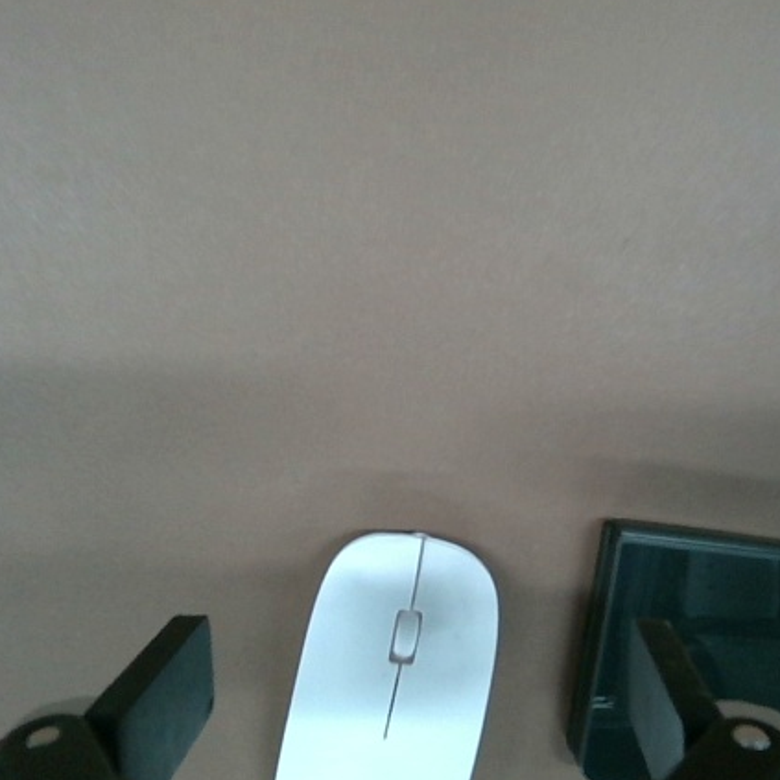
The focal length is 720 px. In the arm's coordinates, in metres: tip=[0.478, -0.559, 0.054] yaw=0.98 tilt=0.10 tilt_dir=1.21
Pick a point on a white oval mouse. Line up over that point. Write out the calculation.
White oval mouse: pixel (395, 688)
Where the gripper would land: (417, 609)
Error right in the image ≈ -0.007 m
Error up in the image ≈ -0.022 m
Image right, in the arm's axes = (cos(yaw), sin(yaw)) = (cos(0.98), sin(0.98)) = (0.557, 0.830)
Image up, in the arm's axes = (-sin(yaw), cos(yaw)) = (-0.830, 0.557)
Move = error right × image right + error up × image up = -0.007 × (0.557, 0.830) + (-0.022) × (-0.830, 0.557) = (0.014, -0.018) m
New position = tip + move = (0.478, -0.559) + (0.014, -0.018) = (0.492, -0.577) m
Length of the move = √(0.014² + (-0.018)²) = 0.023 m
Lined up before the move (within 0.02 m)? 0.023 ≥ 0.02, so no
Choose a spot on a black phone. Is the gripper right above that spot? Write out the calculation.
Black phone: pixel (710, 618)
Where the gripper would land: (417, 609)
Error right in the image ≈ 0.087 m
Error up in the image ≈ -0.008 m
Image right, in the arm's axes = (cos(yaw), sin(yaw)) = (cos(0.98), sin(0.98)) = (0.557, 0.830)
Image up, in the arm's axes = (-sin(yaw), cos(yaw)) = (-0.830, 0.557)
Move = error right × image right + error up × image up = 0.087 × (0.557, 0.830) + (-0.008) × (-0.830, 0.557) = (0.055, 0.068) m
New position = tip + move = (0.478, -0.559) + (0.055, 0.068) = (0.533, -0.491) m
Length of the move = √(0.055² + 0.068²) = 0.087 m
Lined up (within 0.02 m)? 0.087 ≥ 0.02, so no
